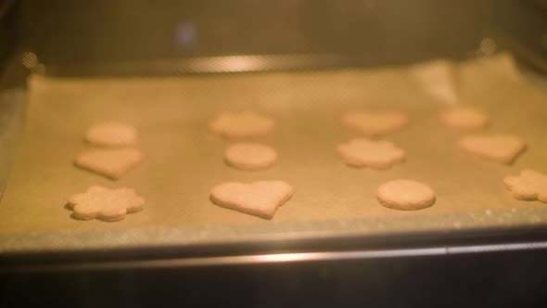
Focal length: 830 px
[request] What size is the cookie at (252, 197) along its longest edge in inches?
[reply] 2.4 inches
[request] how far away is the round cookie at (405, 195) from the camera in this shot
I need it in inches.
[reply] 24.4 inches
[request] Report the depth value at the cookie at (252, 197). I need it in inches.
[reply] 24.2 inches
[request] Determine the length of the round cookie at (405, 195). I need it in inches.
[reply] 1.7 inches
